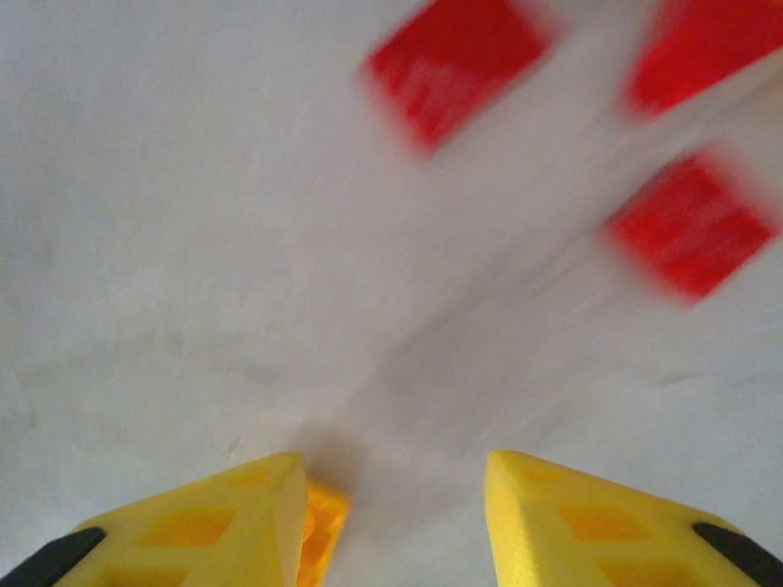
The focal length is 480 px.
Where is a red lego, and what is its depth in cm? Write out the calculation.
Position in the image: (691, 225)
Edges: (645, 266), (742, 182)
Span in the image = √((742 - 645)² + (266 - 182)²) = 128 px
Physical span ≈ 3.4 cm
Depth = focal length × physical span / span in the image = 480 × 3.4 / 128 = 12.8 cm
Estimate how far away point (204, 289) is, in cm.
17.7
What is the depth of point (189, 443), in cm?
18.7
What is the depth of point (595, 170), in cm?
14.9
